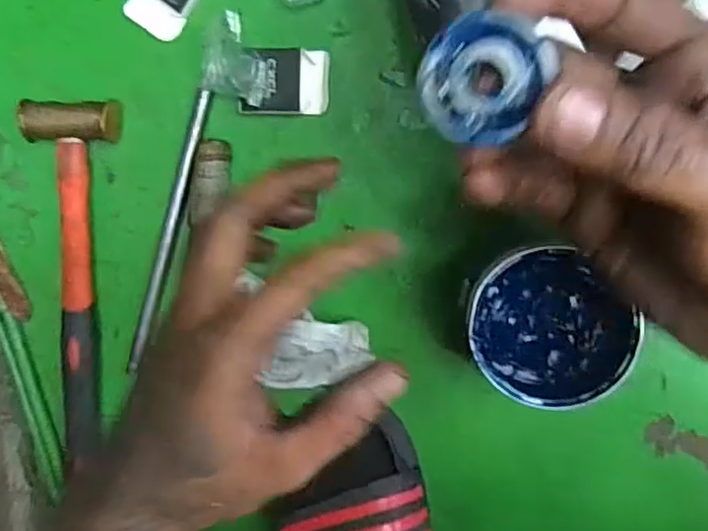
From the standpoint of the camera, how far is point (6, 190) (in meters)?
0.52

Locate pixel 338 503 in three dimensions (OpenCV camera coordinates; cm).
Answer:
(-1.3, 17.7, 49.1)

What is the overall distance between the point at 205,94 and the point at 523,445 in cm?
37.2

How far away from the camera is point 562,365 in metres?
0.45

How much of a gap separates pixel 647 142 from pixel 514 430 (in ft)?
1.35

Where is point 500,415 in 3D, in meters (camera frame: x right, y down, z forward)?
(0.116, 0.119, 0.530)

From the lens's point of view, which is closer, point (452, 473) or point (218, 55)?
point (218, 55)

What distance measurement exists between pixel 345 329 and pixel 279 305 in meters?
0.24

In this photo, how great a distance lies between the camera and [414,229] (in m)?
0.50

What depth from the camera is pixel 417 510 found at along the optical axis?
1.608ft

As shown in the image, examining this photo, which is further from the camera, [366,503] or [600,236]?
[366,503]

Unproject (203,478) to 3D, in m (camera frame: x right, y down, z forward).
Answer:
(-0.059, 0.082, 0.253)

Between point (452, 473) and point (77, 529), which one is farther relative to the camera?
point (452, 473)

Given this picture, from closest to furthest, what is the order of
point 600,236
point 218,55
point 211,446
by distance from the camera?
point 600,236 < point 211,446 < point 218,55

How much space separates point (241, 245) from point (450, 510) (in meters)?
0.37

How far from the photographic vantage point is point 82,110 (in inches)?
18.59

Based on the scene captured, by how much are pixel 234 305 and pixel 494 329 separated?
9.48 inches

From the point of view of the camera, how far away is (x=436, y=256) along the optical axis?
1.656 ft

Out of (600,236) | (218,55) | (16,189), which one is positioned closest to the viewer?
(600,236)

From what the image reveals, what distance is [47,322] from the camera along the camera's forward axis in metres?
0.53

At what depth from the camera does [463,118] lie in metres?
0.17

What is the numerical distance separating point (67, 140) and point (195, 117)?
97 millimetres

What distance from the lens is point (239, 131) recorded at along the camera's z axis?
18.76 inches
